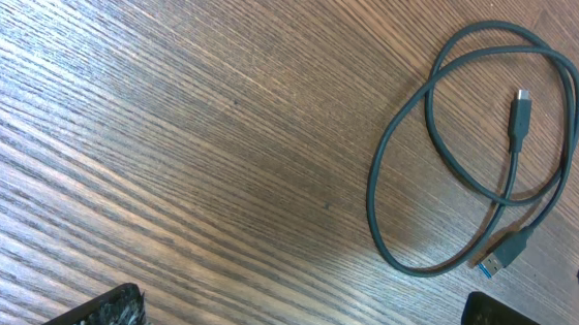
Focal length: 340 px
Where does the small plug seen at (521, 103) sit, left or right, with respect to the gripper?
right
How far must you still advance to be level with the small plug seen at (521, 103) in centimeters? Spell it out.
fifteen centimetres
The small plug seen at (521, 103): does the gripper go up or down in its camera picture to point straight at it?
up
